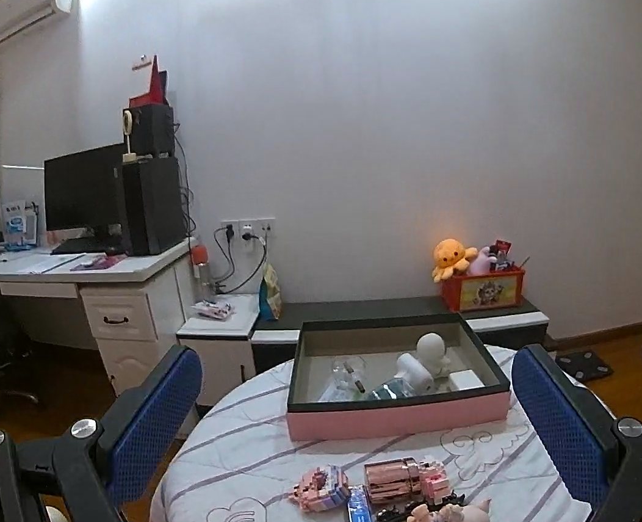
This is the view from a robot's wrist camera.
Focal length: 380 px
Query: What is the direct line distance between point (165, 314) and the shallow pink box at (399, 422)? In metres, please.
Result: 1.10 m
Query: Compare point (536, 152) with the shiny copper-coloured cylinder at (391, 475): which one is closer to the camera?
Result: the shiny copper-coloured cylinder at (391, 475)
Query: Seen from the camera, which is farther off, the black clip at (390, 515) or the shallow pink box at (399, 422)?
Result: the shallow pink box
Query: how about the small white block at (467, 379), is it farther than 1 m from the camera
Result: no
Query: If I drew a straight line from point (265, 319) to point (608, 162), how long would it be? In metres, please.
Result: 1.82 m
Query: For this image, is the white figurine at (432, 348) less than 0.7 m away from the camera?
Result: yes
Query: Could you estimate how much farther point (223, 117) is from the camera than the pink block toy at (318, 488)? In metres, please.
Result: 1.18 m
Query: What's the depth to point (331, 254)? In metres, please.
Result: 1.63 m
